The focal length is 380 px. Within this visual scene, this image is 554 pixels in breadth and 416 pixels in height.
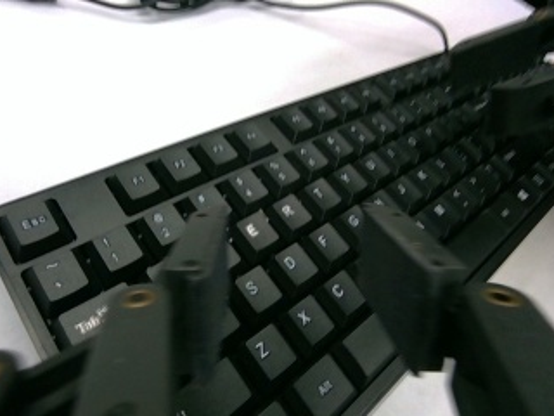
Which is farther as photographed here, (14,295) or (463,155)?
(463,155)

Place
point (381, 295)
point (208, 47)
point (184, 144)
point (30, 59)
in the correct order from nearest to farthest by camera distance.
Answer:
point (381, 295) < point (184, 144) < point (30, 59) < point (208, 47)

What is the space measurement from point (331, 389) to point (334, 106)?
0.143m

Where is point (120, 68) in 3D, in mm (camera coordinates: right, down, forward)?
(-88, -78, 208)

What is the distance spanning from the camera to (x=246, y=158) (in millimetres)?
168

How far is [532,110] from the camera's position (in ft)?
0.524

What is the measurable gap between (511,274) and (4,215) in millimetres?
232

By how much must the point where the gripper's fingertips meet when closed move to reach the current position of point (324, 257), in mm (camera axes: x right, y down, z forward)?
(13, 12, 36)

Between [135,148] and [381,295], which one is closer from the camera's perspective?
[381,295]

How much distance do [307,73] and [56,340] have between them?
21.7 cm

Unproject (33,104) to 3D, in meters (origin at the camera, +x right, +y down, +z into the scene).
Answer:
(-0.117, -0.050, 0.176)

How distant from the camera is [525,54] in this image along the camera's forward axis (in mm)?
192

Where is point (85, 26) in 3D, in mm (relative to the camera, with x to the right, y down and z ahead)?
(-115, -108, 220)

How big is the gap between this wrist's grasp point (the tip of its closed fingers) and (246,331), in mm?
41

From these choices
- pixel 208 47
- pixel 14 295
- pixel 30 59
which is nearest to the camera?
pixel 14 295

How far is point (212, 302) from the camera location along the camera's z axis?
0.245ft

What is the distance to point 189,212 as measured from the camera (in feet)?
0.473

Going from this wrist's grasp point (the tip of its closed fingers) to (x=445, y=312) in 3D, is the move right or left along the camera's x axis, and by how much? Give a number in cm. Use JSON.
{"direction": "right", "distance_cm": 2.6}

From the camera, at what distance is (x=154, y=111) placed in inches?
7.74

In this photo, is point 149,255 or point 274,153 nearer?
point 149,255

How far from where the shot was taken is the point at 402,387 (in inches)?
5.87

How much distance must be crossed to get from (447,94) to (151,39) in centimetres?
19.3

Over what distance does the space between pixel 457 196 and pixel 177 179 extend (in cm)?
14.0

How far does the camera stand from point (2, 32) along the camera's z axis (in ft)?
0.651

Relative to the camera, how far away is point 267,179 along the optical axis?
0.540 ft

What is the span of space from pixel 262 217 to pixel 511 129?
115 mm

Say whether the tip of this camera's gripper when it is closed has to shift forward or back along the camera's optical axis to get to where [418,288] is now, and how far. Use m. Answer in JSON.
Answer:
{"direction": "back", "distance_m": 0.040}
